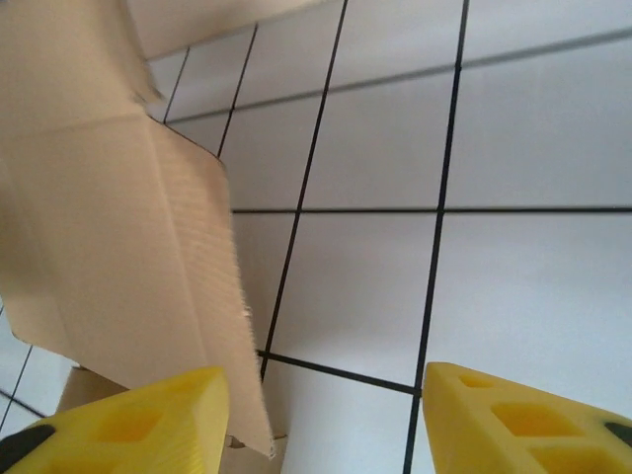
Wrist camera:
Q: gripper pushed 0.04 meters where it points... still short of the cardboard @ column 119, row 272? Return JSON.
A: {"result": true}
